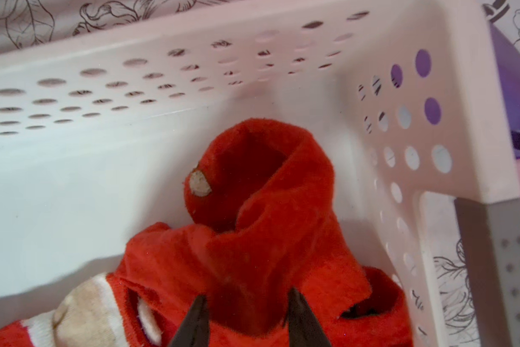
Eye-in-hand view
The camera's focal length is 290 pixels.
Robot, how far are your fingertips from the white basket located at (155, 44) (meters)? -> approx. 0.085 m
